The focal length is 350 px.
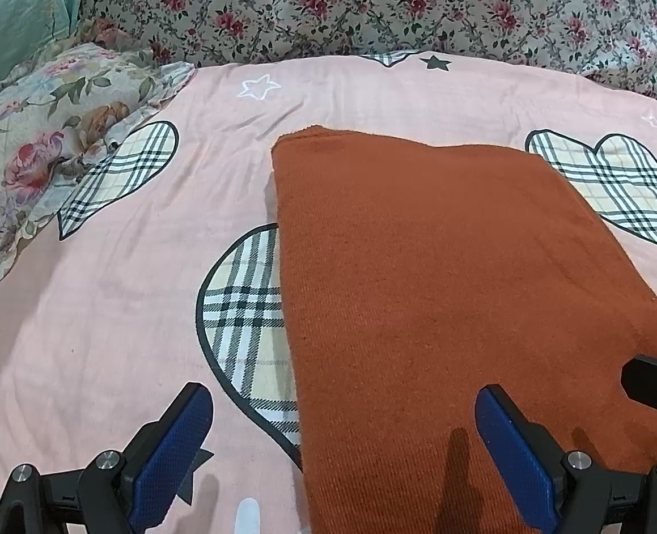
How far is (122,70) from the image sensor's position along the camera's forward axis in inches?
15.87

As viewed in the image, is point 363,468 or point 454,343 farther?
point 454,343

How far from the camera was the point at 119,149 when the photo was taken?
384 mm

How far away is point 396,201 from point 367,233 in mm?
36

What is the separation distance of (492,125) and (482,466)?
0.36m

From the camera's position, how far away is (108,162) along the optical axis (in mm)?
374

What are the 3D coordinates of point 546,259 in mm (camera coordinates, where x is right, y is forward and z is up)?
(127, 176, 6)

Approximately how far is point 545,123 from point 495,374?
1.194 ft

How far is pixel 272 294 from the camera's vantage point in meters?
0.23

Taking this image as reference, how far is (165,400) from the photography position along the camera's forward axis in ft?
0.60

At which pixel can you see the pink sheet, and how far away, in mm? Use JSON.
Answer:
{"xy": [83, 339], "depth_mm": 215}

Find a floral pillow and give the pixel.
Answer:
(28, 159)

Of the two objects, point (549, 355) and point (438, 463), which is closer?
point (438, 463)

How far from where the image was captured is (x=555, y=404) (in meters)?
0.12

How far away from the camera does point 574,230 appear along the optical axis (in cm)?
18.9

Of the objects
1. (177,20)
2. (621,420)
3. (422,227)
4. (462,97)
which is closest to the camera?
(621,420)

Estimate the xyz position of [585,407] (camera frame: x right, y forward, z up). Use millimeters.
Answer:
(120, 121, -64)

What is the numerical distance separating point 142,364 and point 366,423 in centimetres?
15.3

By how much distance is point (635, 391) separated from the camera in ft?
0.29

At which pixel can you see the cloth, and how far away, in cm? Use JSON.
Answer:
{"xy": [441, 317], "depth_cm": 15.9}
